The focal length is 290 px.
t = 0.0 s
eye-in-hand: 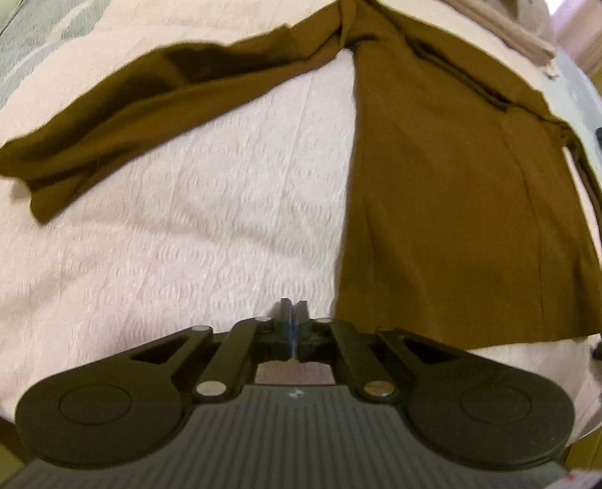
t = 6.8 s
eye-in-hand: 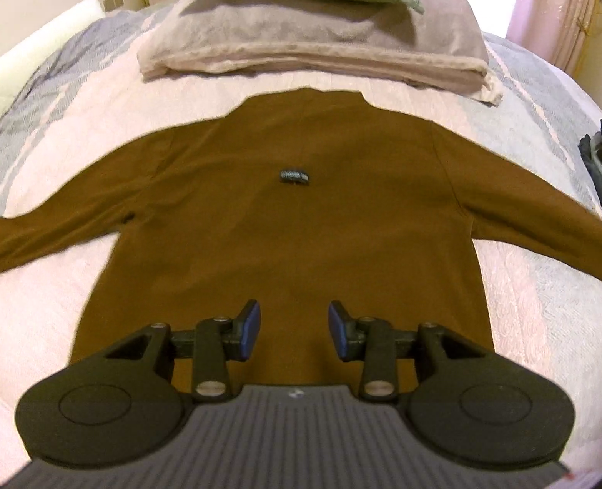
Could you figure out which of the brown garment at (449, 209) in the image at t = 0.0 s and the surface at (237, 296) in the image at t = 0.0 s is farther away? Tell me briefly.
That's the brown garment at (449, 209) in the image at t = 0.0 s.

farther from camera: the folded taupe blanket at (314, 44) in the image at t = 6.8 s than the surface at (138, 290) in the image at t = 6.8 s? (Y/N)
Y

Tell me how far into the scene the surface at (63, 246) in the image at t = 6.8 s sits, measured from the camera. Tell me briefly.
Around 27.4 centimeters.

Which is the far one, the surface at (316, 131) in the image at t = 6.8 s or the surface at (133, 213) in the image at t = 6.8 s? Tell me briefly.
It's the surface at (316, 131) in the image at t = 6.8 s.

